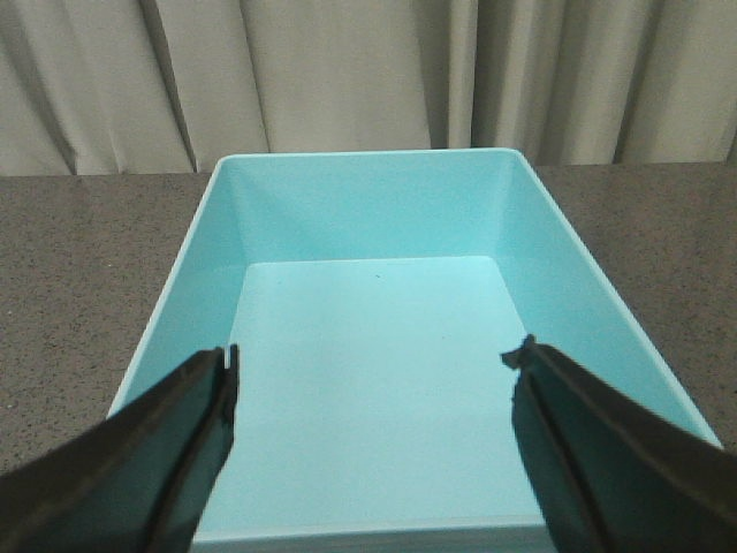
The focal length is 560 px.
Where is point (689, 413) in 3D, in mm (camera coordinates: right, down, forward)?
(131, 66, 233)

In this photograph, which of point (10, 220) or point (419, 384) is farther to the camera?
point (10, 220)

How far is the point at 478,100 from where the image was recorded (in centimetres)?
66.5

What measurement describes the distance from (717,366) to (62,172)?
0.676 meters

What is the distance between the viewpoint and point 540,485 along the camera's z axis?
0.101 m

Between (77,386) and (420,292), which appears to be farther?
(420,292)

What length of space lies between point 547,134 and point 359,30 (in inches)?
10.54

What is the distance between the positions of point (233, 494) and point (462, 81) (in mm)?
479

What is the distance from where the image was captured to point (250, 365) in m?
0.395

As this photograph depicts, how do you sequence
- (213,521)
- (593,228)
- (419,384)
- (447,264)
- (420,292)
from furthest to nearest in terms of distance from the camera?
(593,228), (447,264), (420,292), (419,384), (213,521)

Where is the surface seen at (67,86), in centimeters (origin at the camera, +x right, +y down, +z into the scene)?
(-32.1, -17.4, 60.6)

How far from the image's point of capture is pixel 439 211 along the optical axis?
0.478 m

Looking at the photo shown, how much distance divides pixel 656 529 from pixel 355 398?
31.0 cm

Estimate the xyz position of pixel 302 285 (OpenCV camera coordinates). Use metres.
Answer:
(-0.056, 0.029, 0.472)

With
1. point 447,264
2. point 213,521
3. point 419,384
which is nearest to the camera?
point 213,521

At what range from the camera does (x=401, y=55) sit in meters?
0.600

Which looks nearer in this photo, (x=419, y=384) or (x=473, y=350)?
(x=419, y=384)

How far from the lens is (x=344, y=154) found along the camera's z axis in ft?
1.476

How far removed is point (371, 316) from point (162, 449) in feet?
1.169

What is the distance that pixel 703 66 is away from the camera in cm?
62.3

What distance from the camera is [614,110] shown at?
64.7cm

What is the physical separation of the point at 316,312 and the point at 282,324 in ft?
0.091

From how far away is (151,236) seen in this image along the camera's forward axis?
543mm
